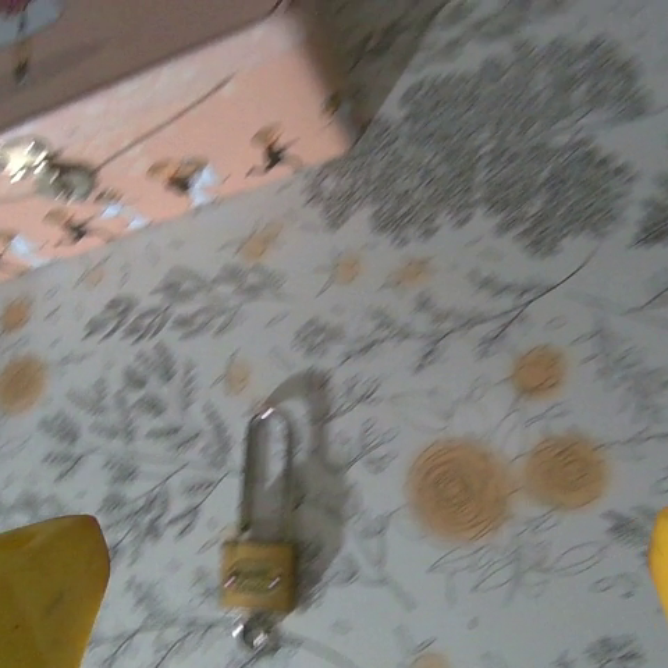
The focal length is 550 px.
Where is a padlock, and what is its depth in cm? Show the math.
Position in the image: (258, 581)
Opposite edges: (258, 412), (258, 613)
Size in the image = 613 - 412 = 201 px
Real size ~ 7.9 cm
Depth = focal length * real size / size in the image = 550 * 7.9 / 201 = 21.6 cm
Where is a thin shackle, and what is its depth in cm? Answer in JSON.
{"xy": [251, 455], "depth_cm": 23.4}
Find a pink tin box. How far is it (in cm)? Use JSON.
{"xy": [91, 118], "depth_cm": 19.8}
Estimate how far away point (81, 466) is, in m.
0.25
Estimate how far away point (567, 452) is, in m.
0.20
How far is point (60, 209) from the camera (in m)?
0.24
